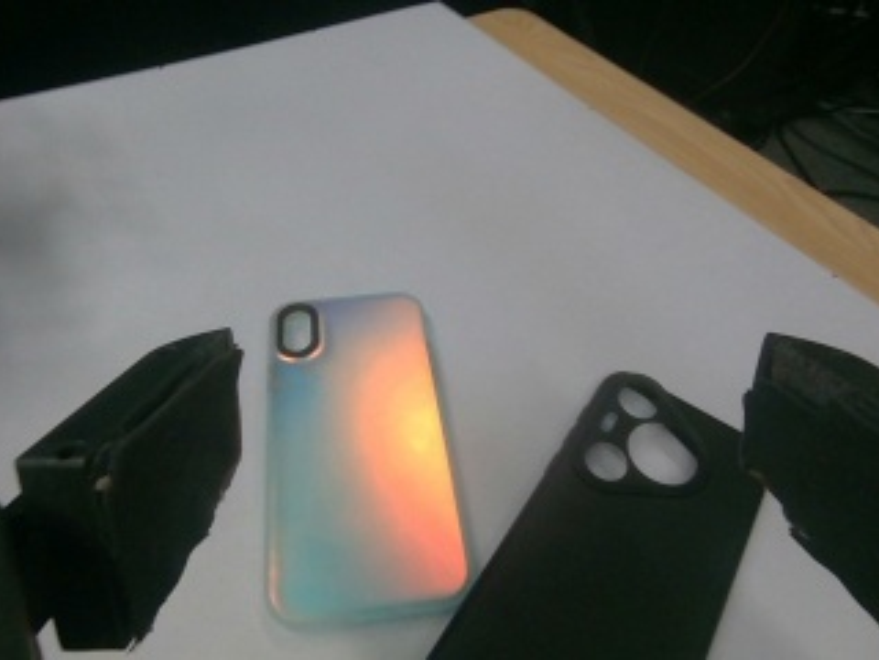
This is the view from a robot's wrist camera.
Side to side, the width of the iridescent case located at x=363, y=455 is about 75 millimeters.
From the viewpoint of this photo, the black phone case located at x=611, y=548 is 220 millimeters away.
